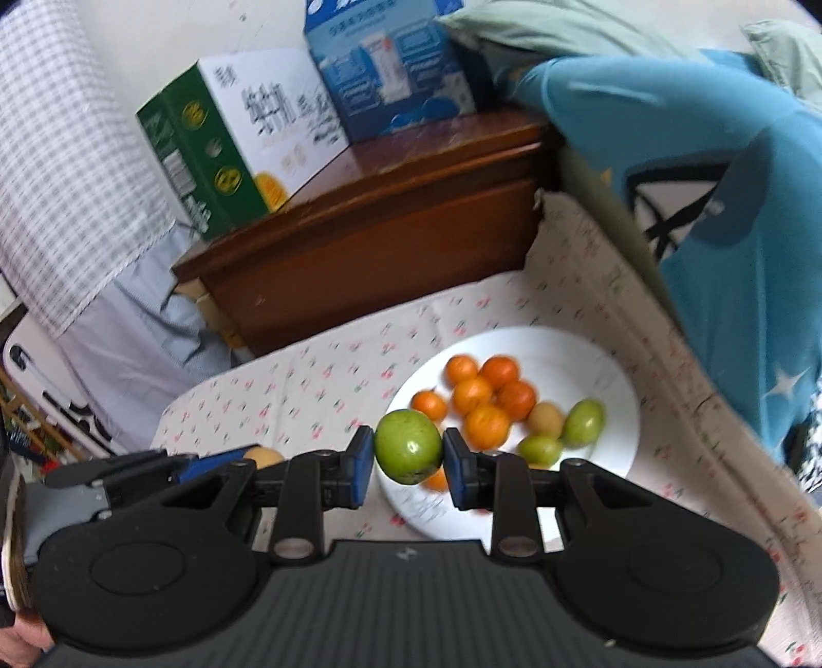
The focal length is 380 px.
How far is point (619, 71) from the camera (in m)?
0.170
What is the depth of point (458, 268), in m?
0.441
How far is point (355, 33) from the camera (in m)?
0.437
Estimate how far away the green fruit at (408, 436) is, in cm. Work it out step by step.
Actual size ≈ 2.9 cm
Opposite edges: (408, 409), (408, 485)
Apparent size = 485 - 409 = 76 px
Depth = focal length * actual size / apparent size = 380 * 2.9 / 76 = 14.5 cm
